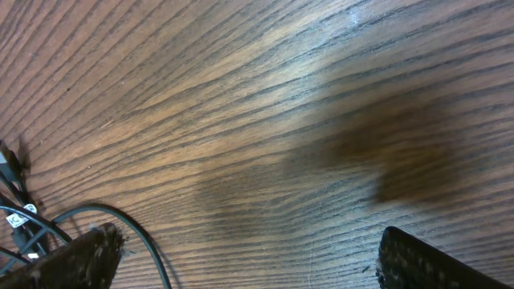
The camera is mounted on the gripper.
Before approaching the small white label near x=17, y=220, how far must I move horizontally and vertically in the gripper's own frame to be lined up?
Aligning the claw with the small white label near x=17, y=220 in gripper coordinates takes 19.0 cm left and 7.1 cm down.
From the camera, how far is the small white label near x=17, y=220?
20.7 cm or so.
